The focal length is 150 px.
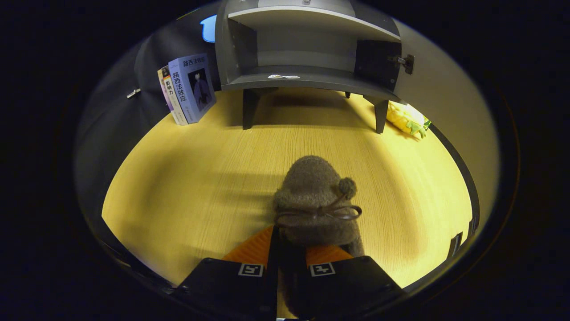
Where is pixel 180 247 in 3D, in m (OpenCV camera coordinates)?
(-0.164, 0.142, 0.141)

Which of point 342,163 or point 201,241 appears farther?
point 342,163

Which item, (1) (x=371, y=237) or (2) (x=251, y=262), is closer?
(2) (x=251, y=262)

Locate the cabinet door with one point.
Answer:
(445,98)

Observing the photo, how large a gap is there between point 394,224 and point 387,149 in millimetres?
191

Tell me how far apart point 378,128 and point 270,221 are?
0.331 meters

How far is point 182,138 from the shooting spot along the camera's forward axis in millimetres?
303

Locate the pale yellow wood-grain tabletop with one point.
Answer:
(177, 178)

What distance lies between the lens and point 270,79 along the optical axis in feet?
0.663

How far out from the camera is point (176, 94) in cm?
26.0

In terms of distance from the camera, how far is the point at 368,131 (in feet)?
1.014

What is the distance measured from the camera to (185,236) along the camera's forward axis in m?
0.155

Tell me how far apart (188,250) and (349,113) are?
1.620 feet

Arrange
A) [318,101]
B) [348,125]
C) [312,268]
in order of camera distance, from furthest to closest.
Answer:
1. [318,101]
2. [348,125]
3. [312,268]

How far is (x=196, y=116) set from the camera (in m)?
0.342

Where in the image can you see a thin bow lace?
(319, 211)

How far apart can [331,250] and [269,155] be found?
206 millimetres

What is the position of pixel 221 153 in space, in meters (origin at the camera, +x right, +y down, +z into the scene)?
(-0.131, -0.029, 0.265)

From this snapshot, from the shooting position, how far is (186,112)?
31.7 cm

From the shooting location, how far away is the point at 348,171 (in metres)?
0.234
